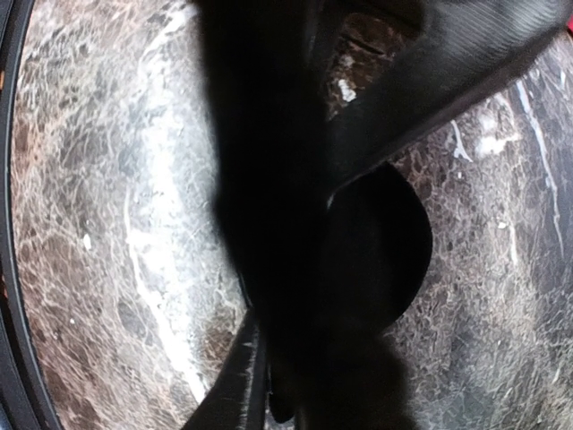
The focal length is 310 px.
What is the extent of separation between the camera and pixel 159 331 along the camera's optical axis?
0.10 metres

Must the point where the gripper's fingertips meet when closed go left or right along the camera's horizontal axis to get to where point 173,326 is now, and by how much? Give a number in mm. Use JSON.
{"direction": "left", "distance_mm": 37}

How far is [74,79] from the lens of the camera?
0.09 m

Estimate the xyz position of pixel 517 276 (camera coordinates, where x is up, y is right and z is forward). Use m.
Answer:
(-0.025, 0.100, 0.099)

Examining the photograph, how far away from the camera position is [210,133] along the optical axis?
0.313 ft

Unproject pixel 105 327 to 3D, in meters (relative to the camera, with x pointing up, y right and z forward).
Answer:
(-0.042, -0.065, 0.097)

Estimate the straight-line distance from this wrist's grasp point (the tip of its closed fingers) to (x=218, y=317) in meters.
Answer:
0.03

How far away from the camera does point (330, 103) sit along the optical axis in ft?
0.32

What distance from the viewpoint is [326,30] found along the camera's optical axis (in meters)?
0.07

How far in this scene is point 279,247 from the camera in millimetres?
96

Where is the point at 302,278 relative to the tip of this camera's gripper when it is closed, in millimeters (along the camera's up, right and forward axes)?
(10, 7, 15)

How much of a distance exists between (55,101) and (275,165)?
9.2 centimetres

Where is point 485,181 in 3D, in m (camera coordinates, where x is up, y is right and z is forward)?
(0.013, 0.079, 0.097)

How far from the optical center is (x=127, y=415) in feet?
0.33

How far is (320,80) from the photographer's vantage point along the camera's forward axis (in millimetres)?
95

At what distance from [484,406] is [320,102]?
15.1cm

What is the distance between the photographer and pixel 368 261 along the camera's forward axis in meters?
0.10

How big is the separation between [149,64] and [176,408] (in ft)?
0.42

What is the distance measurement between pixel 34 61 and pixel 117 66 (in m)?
0.05

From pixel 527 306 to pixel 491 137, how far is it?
2.98 inches

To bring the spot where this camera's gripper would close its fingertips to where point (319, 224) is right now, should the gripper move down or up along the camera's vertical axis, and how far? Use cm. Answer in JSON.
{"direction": "up", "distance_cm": 2.7}

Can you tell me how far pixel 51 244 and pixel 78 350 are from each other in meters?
0.04
